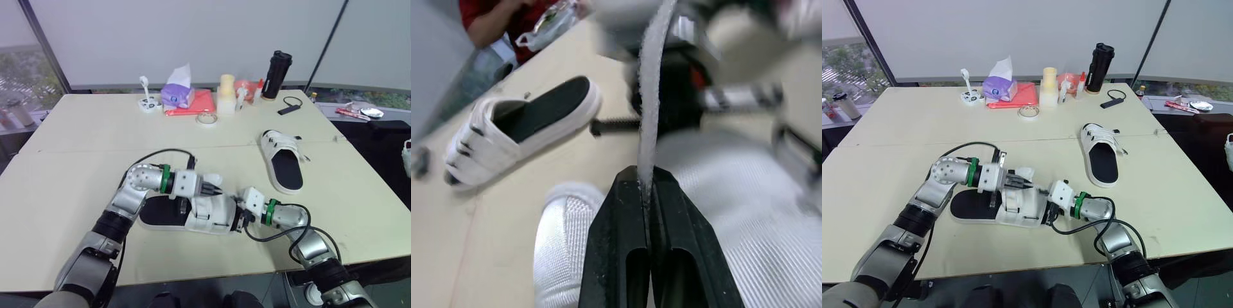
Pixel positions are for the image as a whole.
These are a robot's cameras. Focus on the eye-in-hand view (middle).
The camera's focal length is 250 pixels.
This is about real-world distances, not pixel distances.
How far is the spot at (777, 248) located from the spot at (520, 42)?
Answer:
96.3 cm
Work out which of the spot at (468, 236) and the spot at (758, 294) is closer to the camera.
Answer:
the spot at (758, 294)
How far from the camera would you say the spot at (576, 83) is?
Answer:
31.0 cm
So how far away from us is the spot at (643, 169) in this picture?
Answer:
8.4 cm
